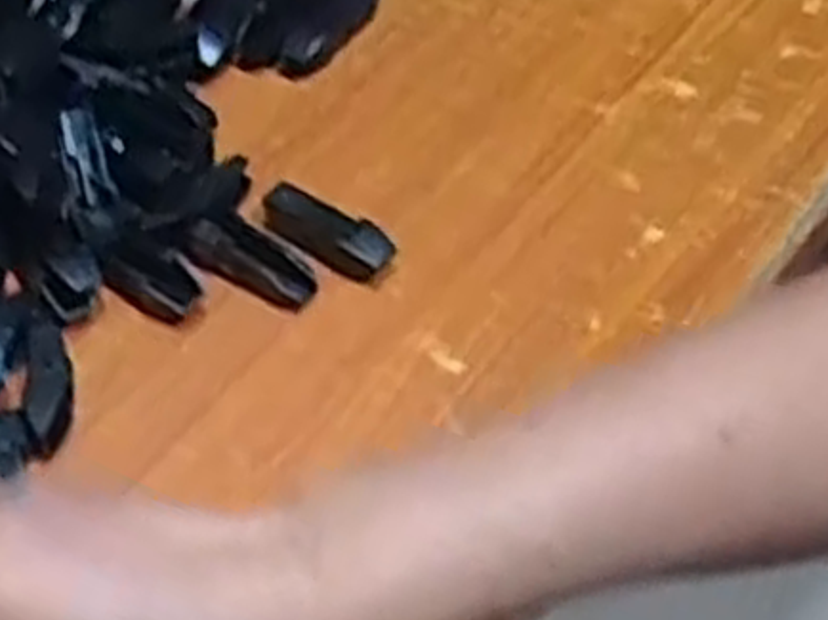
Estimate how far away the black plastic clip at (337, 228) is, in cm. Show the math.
Edge pixels: (262, 199), (392, 264)
True size ≈ 5.2 cm
Apparent size = √((392 − 262)² + (264 − 199)²) = 145 px
Focal length ≈ 1410 px
Distance from the camera = focal length × true size / apparent size = 1410 × 5.2 / 145 = 50.6 cm
